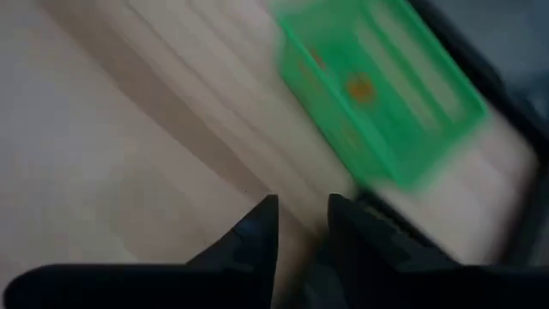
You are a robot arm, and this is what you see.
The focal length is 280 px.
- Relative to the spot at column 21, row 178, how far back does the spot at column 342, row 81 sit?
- 3.3 inches
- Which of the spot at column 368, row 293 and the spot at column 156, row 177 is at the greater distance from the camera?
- The spot at column 156, row 177
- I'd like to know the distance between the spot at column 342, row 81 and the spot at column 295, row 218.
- 5.1 inches
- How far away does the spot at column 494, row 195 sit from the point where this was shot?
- 10.4 inches
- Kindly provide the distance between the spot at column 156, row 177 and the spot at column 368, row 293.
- 6.2 inches
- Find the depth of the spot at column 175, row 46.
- 8.6 inches
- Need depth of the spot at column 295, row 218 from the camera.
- 8.1 inches
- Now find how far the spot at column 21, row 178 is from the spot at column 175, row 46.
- 5.3 inches
